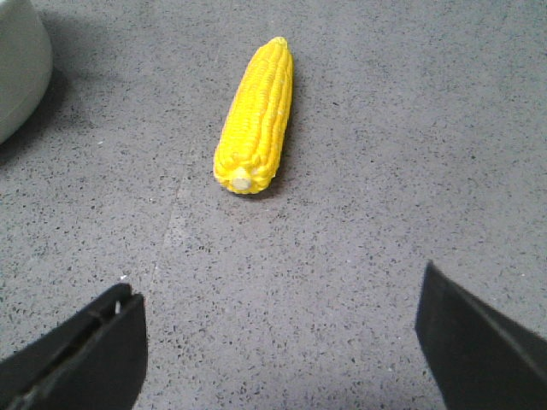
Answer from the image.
(1) Which side of the fingers is the yellow corn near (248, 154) on, and how far over?
[A] 0.020 m to the left
[B] 0.020 m to the right
Solution: [A] 0.020 m to the left
